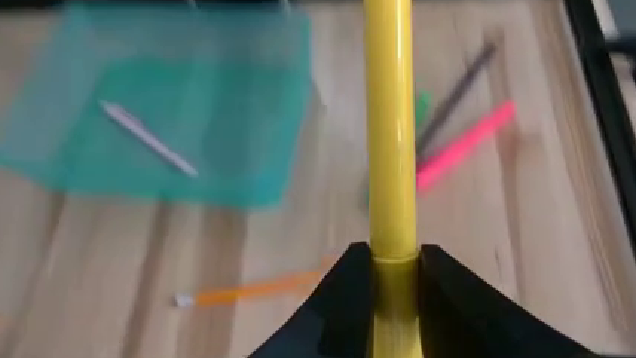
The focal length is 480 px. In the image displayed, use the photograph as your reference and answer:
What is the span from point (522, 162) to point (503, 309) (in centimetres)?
39.1

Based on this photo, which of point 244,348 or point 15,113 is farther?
point 15,113

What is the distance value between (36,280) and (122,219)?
0.085 metres

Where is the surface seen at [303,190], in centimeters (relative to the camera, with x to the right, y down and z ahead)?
(-1.2, 1.1, 44.2)

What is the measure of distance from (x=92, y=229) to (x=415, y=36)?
0.376 m

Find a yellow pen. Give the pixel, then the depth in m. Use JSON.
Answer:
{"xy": [385, 94], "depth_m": 0.101}

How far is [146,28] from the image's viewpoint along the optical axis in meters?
0.526

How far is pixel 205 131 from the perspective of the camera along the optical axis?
486 mm

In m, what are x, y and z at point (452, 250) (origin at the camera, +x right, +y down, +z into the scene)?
(0.113, 0.059, 0.395)

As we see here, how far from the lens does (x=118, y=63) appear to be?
0.548 m

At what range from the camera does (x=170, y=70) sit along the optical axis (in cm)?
53.4

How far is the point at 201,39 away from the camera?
1.714 feet

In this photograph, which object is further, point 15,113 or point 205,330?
point 15,113

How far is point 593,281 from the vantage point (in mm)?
366

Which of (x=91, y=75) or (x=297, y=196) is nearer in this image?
(x=297, y=196)

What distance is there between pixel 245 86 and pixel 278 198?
140 mm

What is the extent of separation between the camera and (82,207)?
0.461 metres

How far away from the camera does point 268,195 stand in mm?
433
